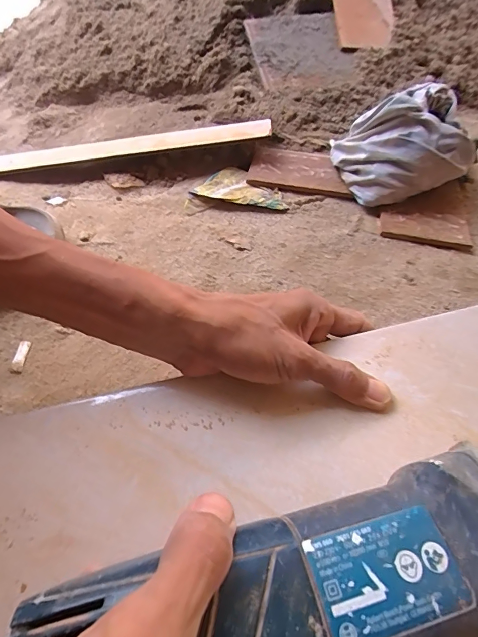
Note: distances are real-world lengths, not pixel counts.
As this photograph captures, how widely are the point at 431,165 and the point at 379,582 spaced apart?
0.485 meters

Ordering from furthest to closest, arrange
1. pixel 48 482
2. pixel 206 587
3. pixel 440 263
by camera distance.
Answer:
pixel 440 263 > pixel 48 482 > pixel 206 587

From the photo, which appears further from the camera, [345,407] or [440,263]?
[440,263]

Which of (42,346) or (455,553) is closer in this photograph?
(455,553)

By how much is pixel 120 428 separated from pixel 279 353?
4.46 inches

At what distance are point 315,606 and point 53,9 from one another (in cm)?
126.6

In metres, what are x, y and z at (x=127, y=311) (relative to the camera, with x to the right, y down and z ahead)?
(-0.070, -0.004, 0.252)

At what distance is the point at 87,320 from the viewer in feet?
0.887

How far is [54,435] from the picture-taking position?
0.837 feet

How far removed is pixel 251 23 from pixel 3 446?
0.812 m

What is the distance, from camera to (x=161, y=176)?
61.9 cm

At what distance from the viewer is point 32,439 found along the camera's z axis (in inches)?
9.97

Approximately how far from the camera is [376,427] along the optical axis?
263 millimetres

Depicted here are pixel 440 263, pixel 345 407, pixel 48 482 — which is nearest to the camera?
pixel 48 482

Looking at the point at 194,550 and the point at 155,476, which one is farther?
the point at 155,476

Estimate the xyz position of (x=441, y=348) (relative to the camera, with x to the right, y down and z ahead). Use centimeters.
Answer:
(14.7, 2.1, 29.5)

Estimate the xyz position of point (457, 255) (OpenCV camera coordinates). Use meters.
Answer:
(0.269, -0.078, 0.496)

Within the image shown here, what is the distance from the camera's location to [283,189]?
57.2 centimetres

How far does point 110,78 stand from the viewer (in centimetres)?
80.2

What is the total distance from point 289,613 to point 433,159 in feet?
1.674

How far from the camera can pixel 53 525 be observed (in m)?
0.229

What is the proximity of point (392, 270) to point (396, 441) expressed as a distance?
268 millimetres

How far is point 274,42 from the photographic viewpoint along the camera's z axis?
72.0 cm
